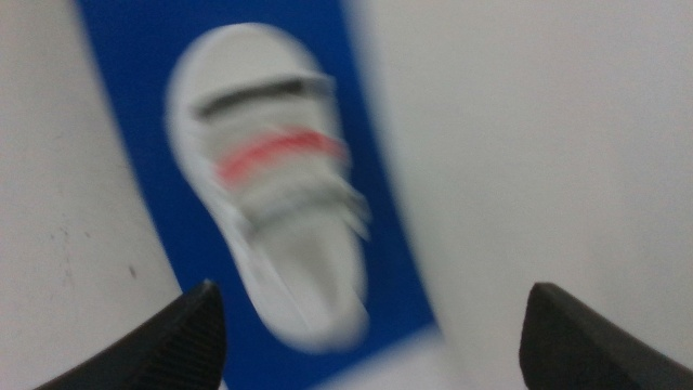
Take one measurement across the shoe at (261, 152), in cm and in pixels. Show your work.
Real size ≈ 14.7 cm
Endpoints: (226, 26), (319, 353)
Size in the image = √((319 − 226)² + (353 − 26)²) = 340 px
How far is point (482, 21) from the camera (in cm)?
22.9
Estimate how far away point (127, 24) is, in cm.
19.4
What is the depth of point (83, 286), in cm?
19.7
